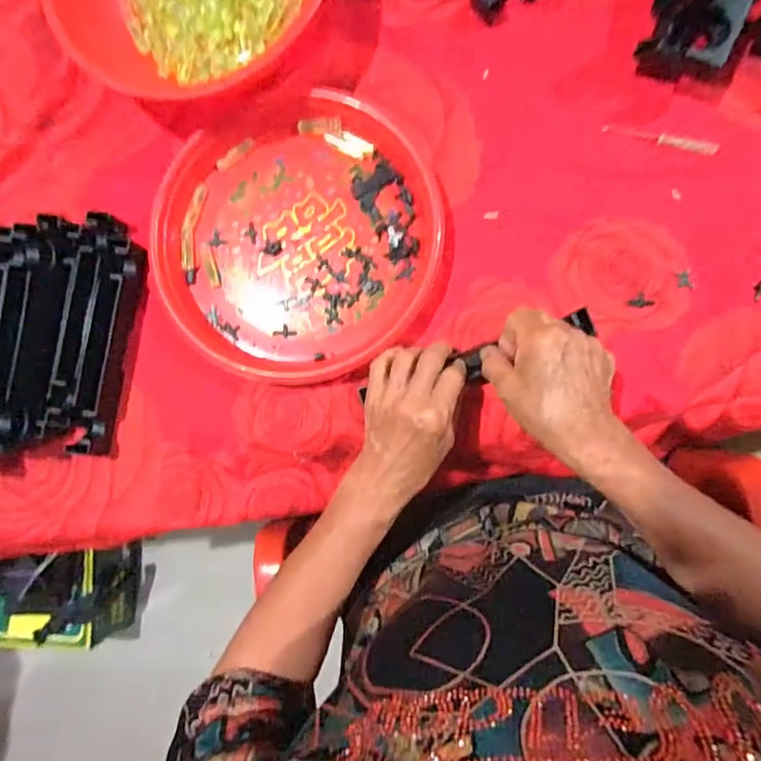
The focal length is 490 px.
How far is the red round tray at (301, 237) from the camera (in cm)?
43.3
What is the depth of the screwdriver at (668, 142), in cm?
40.7
